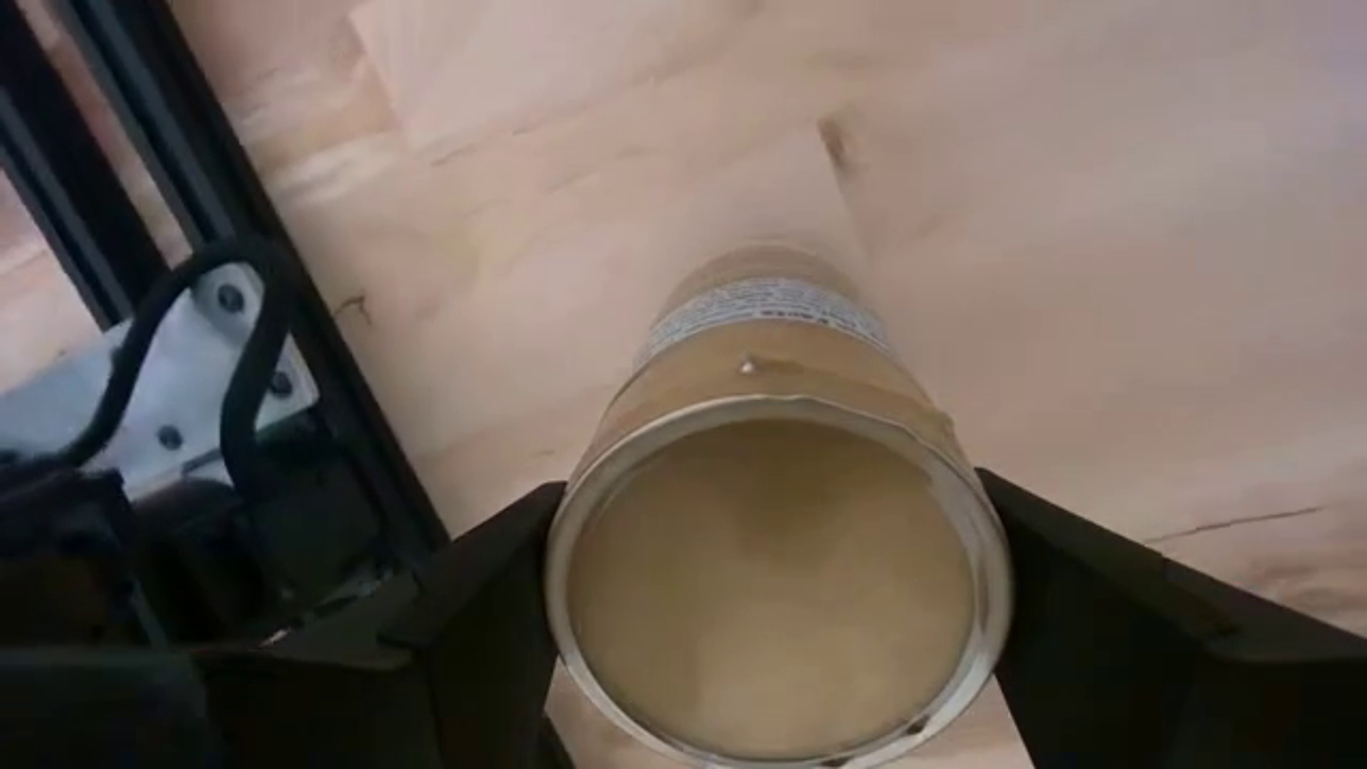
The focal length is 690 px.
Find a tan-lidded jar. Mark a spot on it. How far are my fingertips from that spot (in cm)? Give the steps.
Where the fingertips would meet: pixel (753, 512), depth ≈ 11.0 cm
Tan-lidded jar: pixel (780, 569), depth ≈ 8.7 cm
Ahead = object depth − fingertip depth = 8.7 − 11.0 = -2.3 cm
Right of the fingertips ≈ 0.1 cm
Down from the fingertips ≈ 0.3 cm
Straight-line distance = √(ahead² + right² + down²) = √((-2.3)² + 0.1² + 0.3²) = 2.3 cm
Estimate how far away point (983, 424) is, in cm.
19.8
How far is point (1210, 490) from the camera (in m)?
0.19
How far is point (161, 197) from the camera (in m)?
0.23
